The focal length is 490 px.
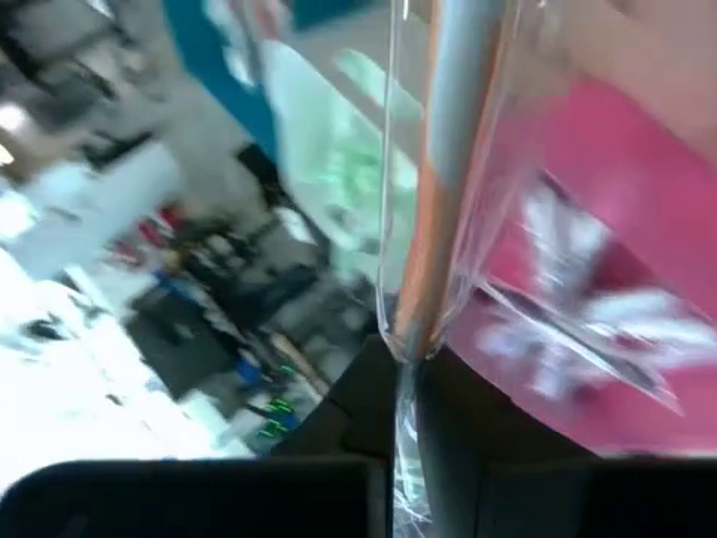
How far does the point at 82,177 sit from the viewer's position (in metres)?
3.800

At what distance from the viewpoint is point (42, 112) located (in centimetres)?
359.8

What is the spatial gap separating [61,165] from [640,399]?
4.308m

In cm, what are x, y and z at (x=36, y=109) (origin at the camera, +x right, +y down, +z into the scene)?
(-239.1, -118.1, 356.9)

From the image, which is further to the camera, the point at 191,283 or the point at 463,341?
the point at 191,283

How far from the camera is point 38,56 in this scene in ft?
11.577

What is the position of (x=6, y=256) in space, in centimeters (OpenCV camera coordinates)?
(-264.4, -9.4, 360.2)

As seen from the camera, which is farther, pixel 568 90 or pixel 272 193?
pixel 272 193

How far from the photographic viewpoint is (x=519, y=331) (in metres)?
0.361

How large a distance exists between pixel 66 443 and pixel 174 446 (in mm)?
687

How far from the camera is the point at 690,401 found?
0.846 feet

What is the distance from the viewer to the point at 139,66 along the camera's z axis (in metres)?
3.826

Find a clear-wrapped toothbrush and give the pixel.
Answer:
(432, 224)

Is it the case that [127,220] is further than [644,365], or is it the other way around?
[127,220]

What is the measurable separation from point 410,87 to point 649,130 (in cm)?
12.2

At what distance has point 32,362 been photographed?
11.115 feet

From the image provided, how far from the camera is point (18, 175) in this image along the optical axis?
360.3 cm

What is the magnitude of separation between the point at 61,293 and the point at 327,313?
212.8cm
